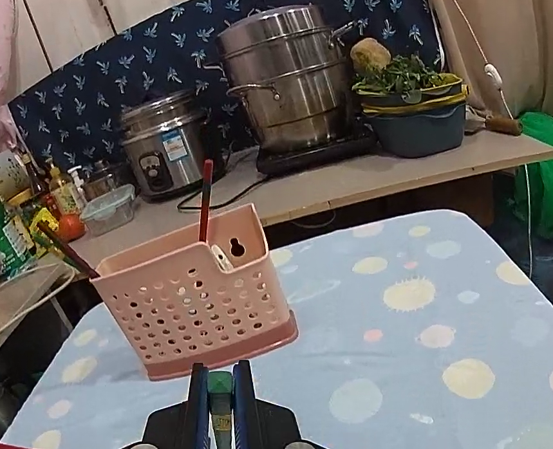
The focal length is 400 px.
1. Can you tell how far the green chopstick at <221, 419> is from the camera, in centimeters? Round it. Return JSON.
{"estimate_cm": 11}
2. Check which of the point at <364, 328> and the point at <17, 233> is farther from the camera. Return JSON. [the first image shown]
{"estimate": "point at <17, 233>"}
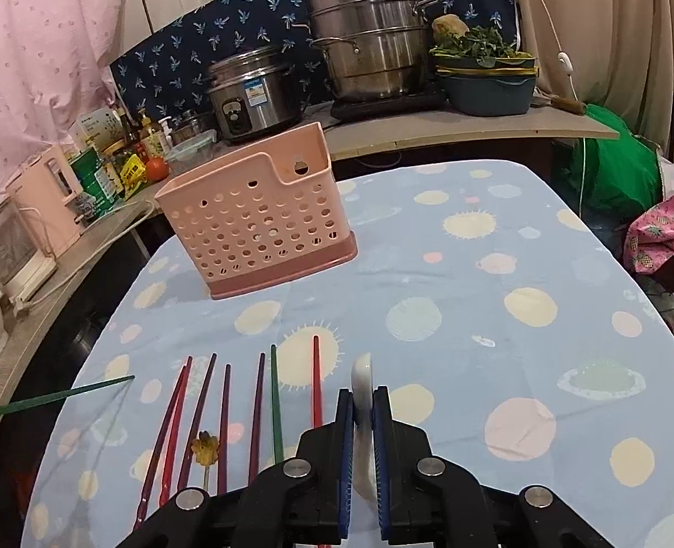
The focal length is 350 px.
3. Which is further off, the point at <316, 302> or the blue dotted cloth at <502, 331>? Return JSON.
{"estimate": "point at <316, 302>"}
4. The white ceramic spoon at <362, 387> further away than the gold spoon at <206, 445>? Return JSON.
{"estimate": false}
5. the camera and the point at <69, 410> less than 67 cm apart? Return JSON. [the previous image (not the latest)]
{"estimate": true}
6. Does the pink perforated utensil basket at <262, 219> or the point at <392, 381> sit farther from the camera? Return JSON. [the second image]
{"estimate": "pink perforated utensil basket at <262, 219>"}
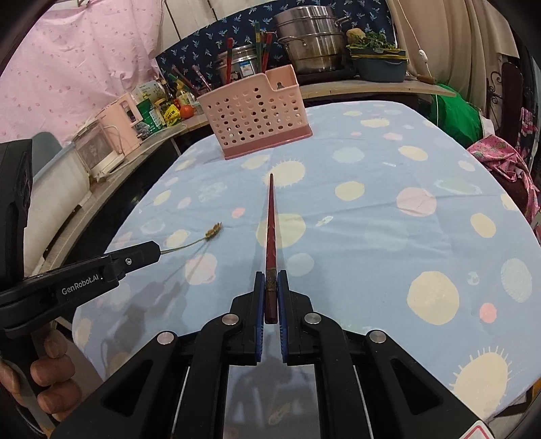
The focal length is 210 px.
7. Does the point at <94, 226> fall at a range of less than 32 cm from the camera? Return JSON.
{"estimate": false}
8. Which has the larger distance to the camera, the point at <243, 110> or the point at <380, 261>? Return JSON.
{"estimate": "point at <243, 110>"}
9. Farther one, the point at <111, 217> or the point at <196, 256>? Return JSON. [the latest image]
{"estimate": "point at <111, 217>"}
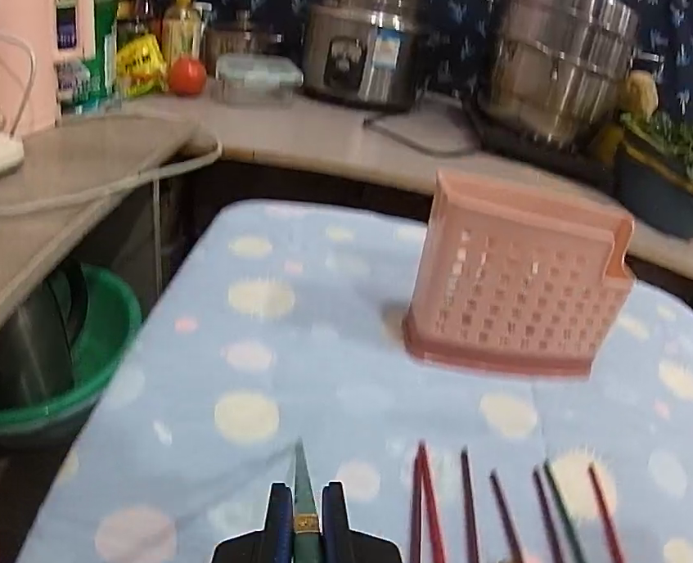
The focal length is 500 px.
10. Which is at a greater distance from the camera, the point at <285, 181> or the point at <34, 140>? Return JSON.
{"estimate": "point at <285, 181>"}
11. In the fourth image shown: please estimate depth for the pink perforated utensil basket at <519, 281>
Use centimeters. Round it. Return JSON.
{"estimate_cm": 37}
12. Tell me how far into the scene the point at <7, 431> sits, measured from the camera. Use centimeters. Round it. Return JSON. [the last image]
{"estimate_cm": 45}
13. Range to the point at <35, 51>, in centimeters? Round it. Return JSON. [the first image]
{"estimate_cm": 119}
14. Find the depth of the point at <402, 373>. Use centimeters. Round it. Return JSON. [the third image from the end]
{"estimate_cm": 25}
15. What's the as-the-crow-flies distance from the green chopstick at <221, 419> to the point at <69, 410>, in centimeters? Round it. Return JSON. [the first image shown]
{"estimate_cm": 42}
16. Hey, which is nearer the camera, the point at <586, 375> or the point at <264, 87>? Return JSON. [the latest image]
{"estimate": "point at <586, 375>"}
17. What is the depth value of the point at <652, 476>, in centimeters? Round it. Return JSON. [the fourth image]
{"estimate_cm": 34}
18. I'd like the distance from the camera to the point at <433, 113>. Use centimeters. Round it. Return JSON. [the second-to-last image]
{"estimate_cm": 58}
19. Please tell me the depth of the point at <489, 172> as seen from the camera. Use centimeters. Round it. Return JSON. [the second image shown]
{"estimate_cm": 48}
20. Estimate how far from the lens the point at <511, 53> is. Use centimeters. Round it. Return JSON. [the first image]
{"estimate_cm": 95}
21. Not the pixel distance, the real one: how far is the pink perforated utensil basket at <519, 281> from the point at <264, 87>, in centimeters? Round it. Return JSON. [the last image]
{"estimate_cm": 62}
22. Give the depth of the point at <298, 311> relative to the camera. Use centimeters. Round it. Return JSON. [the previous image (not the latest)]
{"estimate_cm": 8}
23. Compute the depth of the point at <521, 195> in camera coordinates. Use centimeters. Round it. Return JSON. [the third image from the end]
{"estimate_cm": 41}
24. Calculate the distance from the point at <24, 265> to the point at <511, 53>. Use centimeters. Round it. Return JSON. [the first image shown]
{"estimate_cm": 148}
